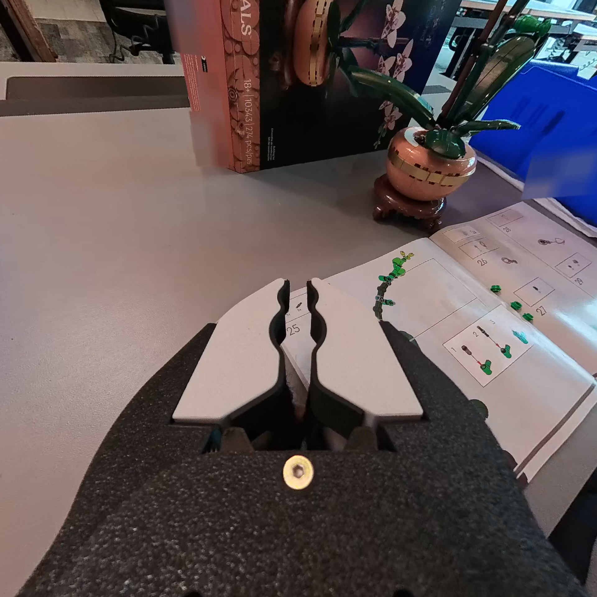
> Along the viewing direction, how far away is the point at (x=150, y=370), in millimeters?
155 millimeters.
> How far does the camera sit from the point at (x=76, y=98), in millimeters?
343 millimeters.
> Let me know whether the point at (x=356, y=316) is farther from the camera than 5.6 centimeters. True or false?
True.
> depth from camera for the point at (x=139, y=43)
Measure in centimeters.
141.5 centimeters.
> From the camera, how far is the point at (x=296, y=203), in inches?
10.7 inches.
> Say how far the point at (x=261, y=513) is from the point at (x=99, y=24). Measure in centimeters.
460.0 centimeters.
